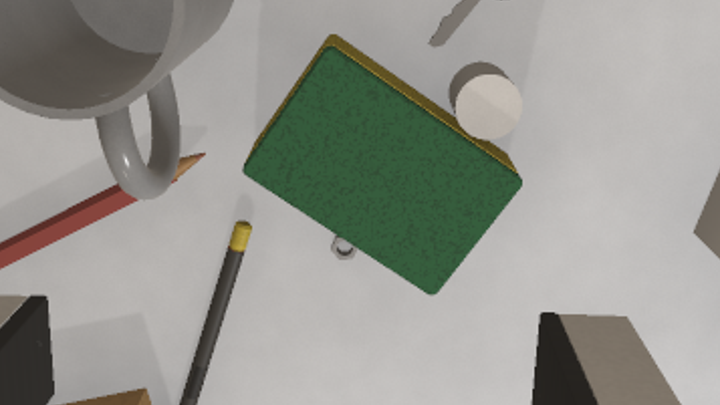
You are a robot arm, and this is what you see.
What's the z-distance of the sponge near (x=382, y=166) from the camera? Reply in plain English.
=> Its depth is about 30.7 cm.
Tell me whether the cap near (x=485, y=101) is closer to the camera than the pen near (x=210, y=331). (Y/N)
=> Y.
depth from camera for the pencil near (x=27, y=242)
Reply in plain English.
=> Estimated at 34.5 cm.
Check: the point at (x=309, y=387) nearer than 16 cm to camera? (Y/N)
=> N.
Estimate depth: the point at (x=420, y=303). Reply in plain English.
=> Somewhere near 36.3 cm.
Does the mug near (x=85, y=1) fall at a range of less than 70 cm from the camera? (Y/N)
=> Y.
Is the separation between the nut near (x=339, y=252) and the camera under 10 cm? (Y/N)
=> N.
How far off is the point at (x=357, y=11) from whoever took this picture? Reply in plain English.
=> It's about 32.4 cm away.
